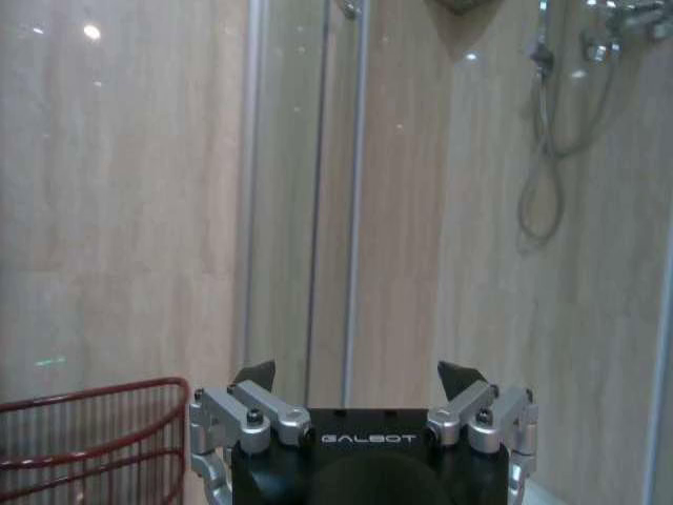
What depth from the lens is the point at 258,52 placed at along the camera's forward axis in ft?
2.999

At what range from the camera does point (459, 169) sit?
134.5 centimetres

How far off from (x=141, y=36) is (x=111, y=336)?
538 millimetres

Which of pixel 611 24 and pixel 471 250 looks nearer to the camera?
pixel 611 24

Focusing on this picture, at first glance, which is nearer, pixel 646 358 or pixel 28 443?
pixel 28 443

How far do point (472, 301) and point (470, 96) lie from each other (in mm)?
592

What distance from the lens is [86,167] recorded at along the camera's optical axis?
769mm

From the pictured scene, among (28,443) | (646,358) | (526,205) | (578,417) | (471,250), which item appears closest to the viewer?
(28,443)

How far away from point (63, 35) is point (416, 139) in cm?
105.4

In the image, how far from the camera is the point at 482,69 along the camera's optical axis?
1290mm

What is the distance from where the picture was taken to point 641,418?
2.820 feet

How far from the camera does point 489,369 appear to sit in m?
1.196

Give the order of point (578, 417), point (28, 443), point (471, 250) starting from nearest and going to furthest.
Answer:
point (28, 443)
point (578, 417)
point (471, 250)

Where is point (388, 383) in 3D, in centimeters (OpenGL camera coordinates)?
(18.5, -36.2, -131.0)

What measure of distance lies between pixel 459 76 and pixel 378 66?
1.292 feet

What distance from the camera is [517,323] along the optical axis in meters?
1.127

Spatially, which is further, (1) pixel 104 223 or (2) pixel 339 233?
(2) pixel 339 233

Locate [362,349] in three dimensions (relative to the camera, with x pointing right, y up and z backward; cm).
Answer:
(7.9, -24.9, -123.0)

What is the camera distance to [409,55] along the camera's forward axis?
4.127 feet

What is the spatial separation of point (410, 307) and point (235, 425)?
1.254m

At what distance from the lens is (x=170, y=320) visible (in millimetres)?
880

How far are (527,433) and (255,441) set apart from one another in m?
0.122

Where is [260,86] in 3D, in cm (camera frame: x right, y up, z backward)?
(-21.5, 34.4, -92.5)
